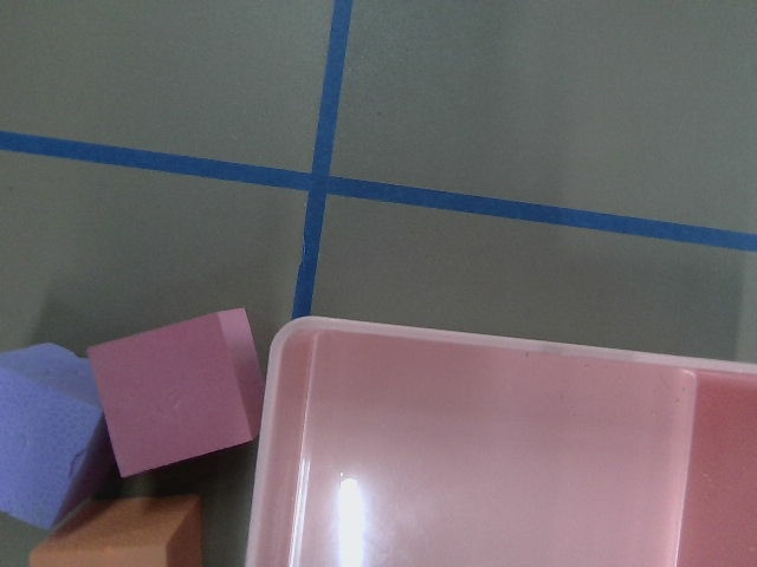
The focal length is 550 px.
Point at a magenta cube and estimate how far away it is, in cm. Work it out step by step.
Position in the image: (180, 386)
Edge pixels: (165, 327), (200, 455)
Size in pixels = sqrt((200 - 165)**2 + (455 - 327)**2) = 133 px
Physical size ~ 5.9 cm
Depth = focal length * physical size / size in pixels = 550 * 5.9 / 133 = 24.4 cm
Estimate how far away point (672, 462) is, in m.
0.313
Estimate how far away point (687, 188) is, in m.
0.317
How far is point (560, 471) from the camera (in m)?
0.309
